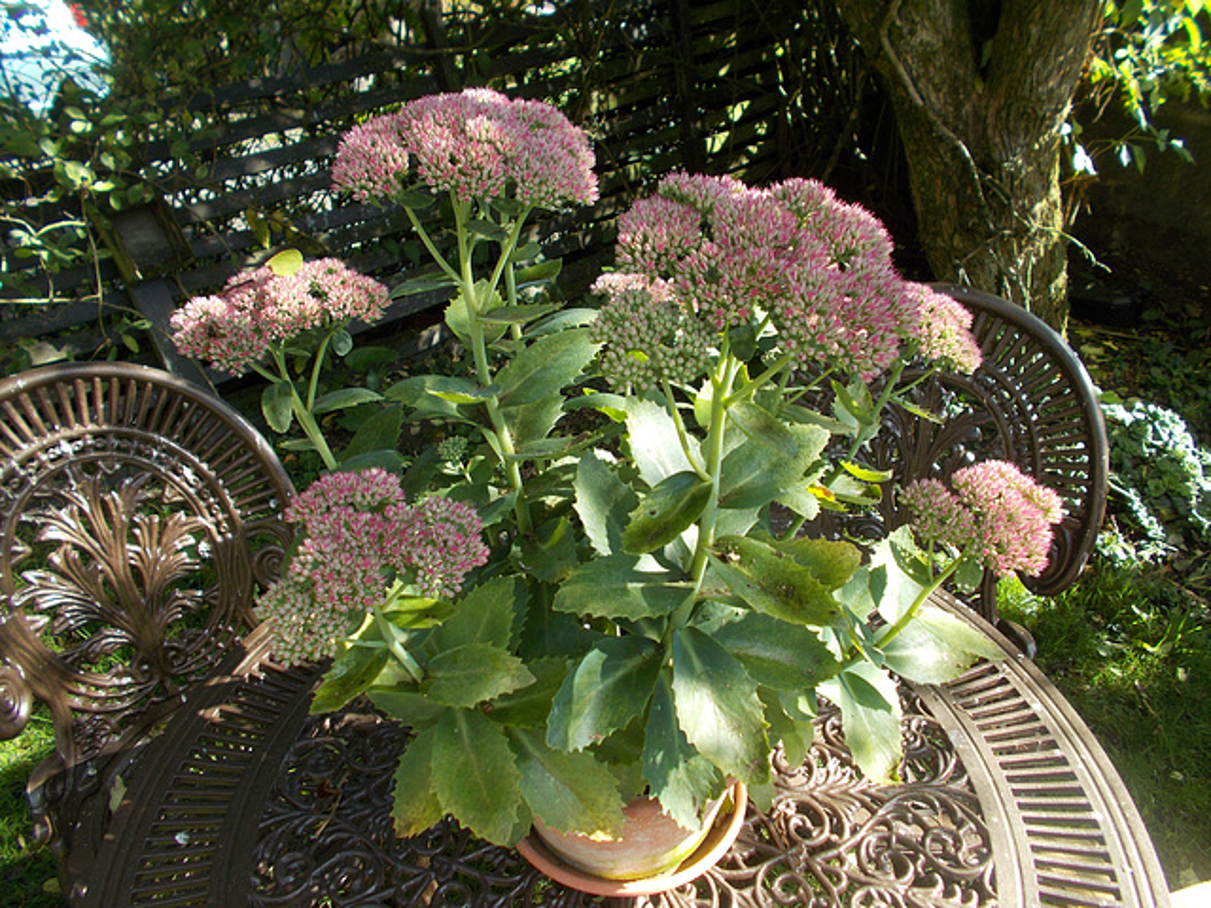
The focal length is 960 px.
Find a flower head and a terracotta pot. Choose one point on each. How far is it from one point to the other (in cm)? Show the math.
Flower head: pixel (470, 152), depth ~ 63.9 cm
Terracotta pot: pixel (638, 850), depth ~ 66.3 cm
Offset across the image ~ 49.0 cm
Depth offset = 66.3 - 63.9 = 2.4 cm
Distance = sqrt(offset across the image**2 + depth offset**2) = sqrt(49.0**2 + 2.4**2) = 49.1 cm
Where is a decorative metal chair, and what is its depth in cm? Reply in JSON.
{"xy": [1009, 428], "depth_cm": 93.5}
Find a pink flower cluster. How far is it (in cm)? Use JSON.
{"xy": [776, 265], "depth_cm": 55.5}
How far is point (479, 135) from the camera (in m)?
0.648
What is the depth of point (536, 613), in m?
0.696
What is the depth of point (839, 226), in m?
0.611
